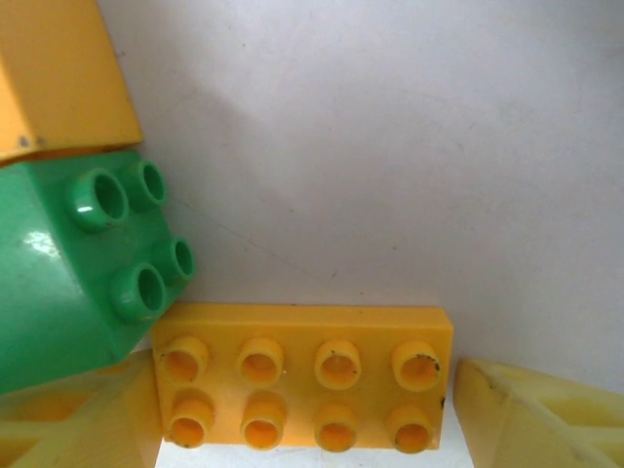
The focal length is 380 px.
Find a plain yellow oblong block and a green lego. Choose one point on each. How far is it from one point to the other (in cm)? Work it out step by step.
Plain yellow oblong block: at (65, 102), depth ~ 5.5 cm
Green lego: at (94, 265), depth ~ 5.6 cm
Difference across the image ~ 2.4 cm
Depth difference = 5.6 - 5.5 = 0.1 cm
Distance = sqrt(difference across the image**2 + depth difference**2) = sqrt(2.4**2 + 0.1**2) = 2.4 cm
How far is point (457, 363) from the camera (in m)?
0.090
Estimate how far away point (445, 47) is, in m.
0.071
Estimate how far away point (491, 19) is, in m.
0.070
